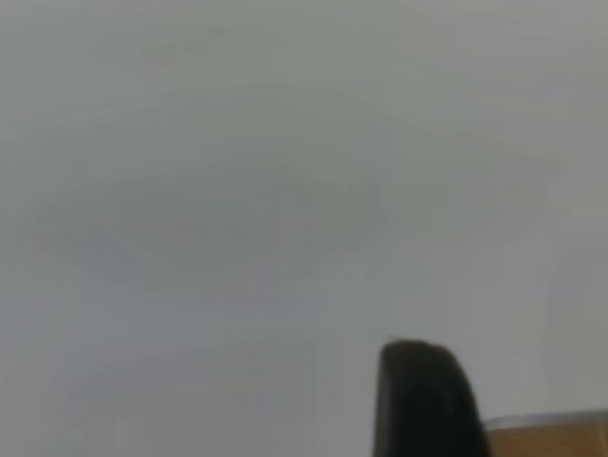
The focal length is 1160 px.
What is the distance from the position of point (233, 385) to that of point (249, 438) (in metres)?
0.02

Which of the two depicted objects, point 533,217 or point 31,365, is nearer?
point 31,365

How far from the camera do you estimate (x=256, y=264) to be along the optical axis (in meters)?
0.49

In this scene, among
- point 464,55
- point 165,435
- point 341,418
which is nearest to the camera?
point 341,418

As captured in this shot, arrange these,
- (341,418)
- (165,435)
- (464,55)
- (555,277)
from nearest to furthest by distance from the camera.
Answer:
(341,418) < (165,435) < (555,277) < (464,55)

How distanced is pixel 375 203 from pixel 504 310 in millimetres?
70

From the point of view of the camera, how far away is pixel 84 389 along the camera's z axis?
1.547ft

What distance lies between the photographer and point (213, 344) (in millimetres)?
481

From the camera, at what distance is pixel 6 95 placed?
518 mm

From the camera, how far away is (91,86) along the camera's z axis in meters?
0.52

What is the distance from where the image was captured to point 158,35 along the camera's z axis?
0.53 metres

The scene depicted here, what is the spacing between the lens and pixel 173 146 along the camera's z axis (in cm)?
51.3

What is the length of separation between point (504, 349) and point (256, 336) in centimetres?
10.1

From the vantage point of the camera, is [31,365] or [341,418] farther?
[31,365]

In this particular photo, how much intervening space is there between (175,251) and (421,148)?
4.67 inches

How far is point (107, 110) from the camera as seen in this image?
0.52 metres

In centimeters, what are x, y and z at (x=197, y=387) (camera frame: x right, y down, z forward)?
(-4.3, 6.5, 47.4)

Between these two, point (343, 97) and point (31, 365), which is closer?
point (31, 365)

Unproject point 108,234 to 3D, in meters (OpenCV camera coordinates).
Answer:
(-0.084, 0.003, 0.496)

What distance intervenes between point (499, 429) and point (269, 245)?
0.12 m

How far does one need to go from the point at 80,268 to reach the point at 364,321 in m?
0.12

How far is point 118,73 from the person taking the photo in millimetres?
525

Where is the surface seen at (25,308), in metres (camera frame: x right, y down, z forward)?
(-0.117, 0.034, 0.483)
